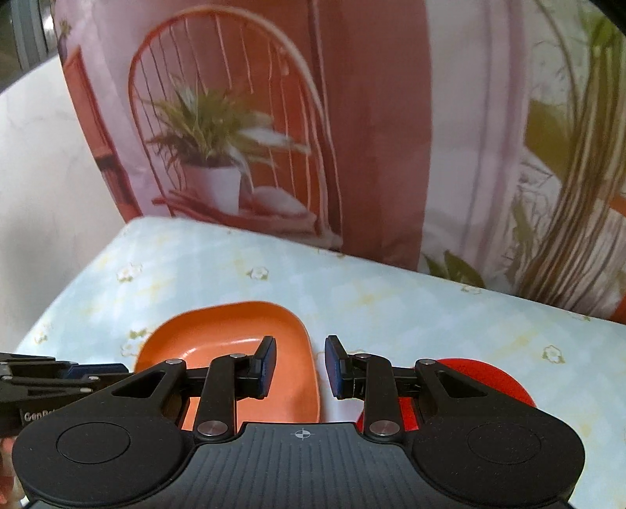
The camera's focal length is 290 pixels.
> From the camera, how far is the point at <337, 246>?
Depth: 417 millimeters.
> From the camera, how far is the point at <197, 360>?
Depth: 231 millimeters.
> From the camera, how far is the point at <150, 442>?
Depth: 47 millimeters.
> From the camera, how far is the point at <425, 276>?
Depth: 290 millimeters.
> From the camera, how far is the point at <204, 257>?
Depth: 354 millimeters.
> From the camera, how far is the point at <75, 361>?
Depth: 254 millimeters.
